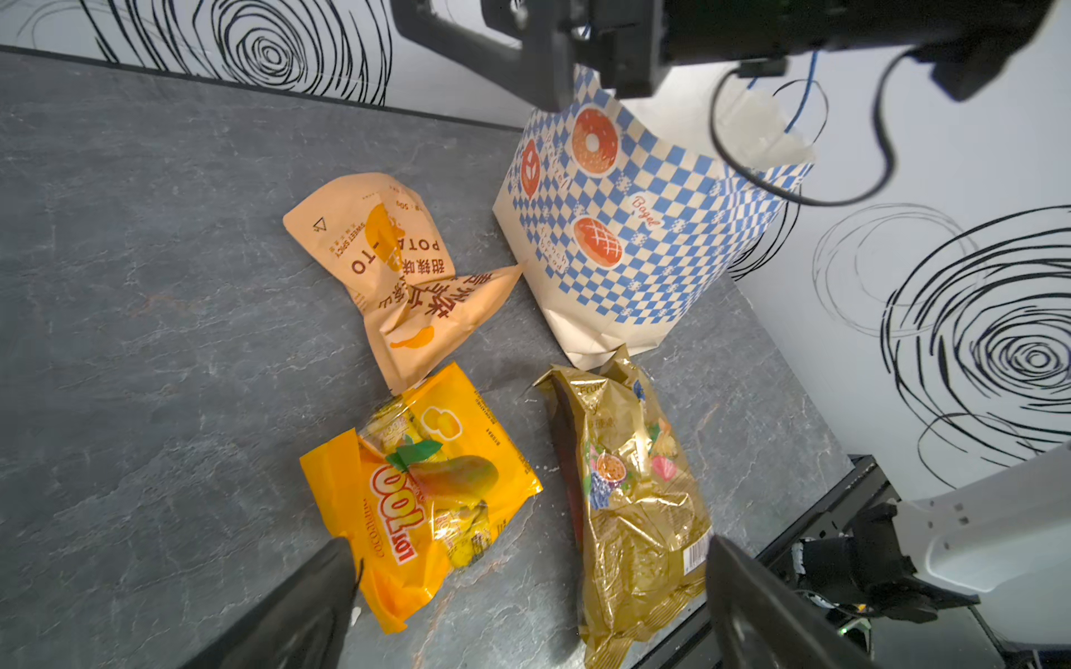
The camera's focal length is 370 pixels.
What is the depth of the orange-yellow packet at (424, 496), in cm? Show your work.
Actual size ~ 12.4 cm
Edge pixels: (374, 416), (467, 564)
Apparent size = sqrt((467 - 374)**2 + (564 - 416)**2) = 175 px
Distance from the camera = focal length * actual size / apparent size = 370 * 12.4 / 175 = 26.2 cm
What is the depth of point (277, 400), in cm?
32.0
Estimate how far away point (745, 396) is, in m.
0.585
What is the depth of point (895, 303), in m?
0.592
